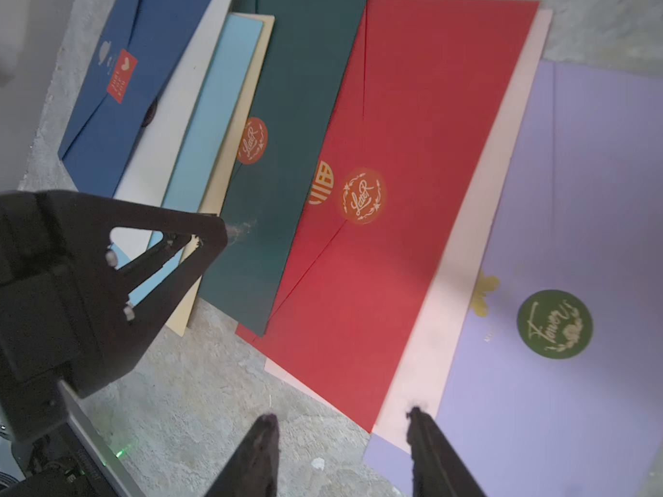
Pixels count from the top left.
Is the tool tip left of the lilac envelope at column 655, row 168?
yes
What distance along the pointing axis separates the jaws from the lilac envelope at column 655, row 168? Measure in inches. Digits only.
3.2
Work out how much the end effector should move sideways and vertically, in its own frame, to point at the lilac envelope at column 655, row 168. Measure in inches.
right 5.4, then up 2.0
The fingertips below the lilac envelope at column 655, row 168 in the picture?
yes
